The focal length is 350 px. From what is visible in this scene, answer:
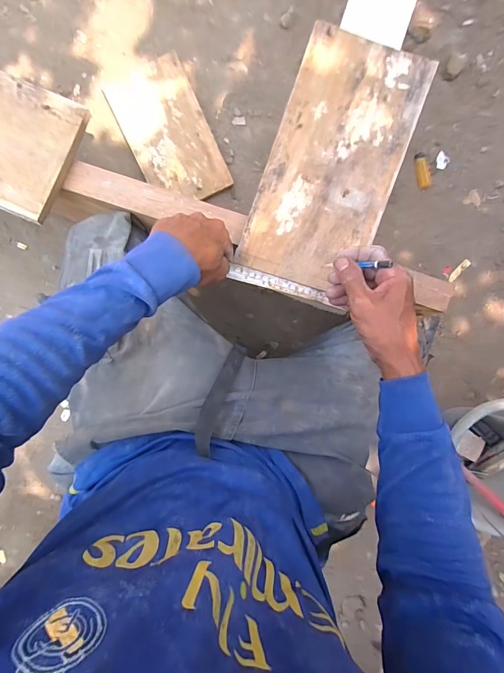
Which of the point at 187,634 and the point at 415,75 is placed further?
the point at 415,75

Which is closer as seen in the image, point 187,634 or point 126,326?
point 187,634

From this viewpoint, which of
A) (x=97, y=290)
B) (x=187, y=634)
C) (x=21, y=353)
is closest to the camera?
(x=187, y=634)

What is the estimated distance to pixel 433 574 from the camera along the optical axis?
328mm

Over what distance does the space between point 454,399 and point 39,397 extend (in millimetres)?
825

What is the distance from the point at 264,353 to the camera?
81.4cm

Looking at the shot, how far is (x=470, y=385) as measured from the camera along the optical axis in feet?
2.665

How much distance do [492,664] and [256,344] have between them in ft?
2.004

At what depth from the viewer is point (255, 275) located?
0.493m

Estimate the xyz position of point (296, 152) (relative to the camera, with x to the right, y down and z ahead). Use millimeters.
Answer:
(59, -248, 482)

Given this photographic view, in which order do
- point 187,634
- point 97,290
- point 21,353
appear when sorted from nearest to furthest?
point 187,634 < point 21,353 < point 97,290

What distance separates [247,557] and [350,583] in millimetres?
688

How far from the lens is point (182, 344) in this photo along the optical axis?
20.92 inches

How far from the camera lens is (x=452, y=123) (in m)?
0.780

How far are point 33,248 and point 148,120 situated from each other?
368 mm

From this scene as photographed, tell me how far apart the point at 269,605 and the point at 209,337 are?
0.356 m

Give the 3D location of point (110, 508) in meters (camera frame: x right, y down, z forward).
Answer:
(-0.135, 0.163, 0.327)

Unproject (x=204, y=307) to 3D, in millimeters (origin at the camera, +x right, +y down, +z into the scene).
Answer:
(-110, -65, 793)

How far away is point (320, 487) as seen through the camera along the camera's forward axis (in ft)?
1.614

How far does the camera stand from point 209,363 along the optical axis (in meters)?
0.540

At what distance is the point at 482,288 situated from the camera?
0.808m

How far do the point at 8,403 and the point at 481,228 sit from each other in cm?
91.8

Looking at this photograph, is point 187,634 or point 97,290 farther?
point 97,290
